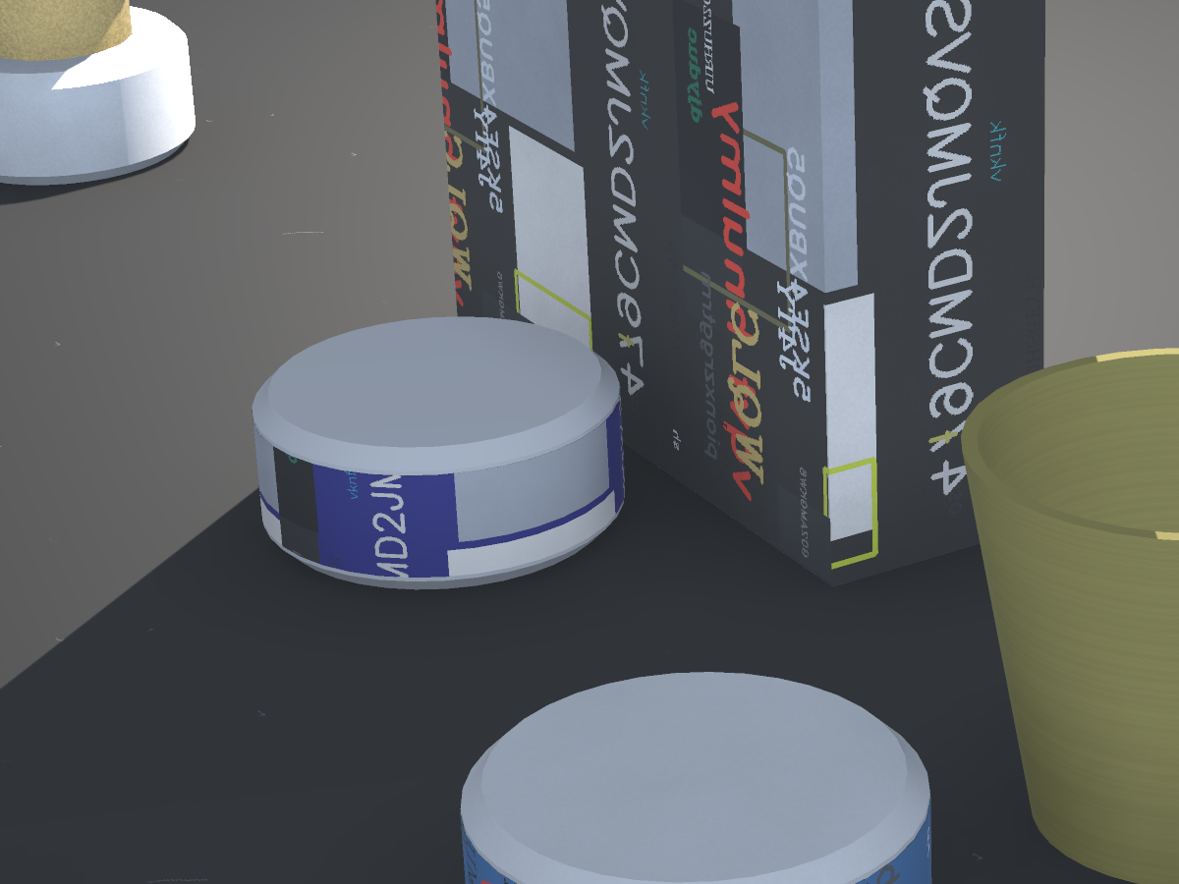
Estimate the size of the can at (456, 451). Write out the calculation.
Physical size ≈ 8.3 cm
Edge pixels: (258, 469), (622, 436)
Apparent size = sqrt((622 - 258)^2 + (469 - 436)^2) = 365 px
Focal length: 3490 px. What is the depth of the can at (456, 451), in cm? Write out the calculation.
Depth = focal length * physical size / apparent size = 3490 * 8.3 / 365 = 79.4 cm
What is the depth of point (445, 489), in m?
0.770
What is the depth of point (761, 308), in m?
0.772
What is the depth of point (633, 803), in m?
0.622
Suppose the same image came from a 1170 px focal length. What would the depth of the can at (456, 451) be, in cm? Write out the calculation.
Depth = focal length * physical size / apparent size = 1170 * 8.3 / 365 = 26.6 cm
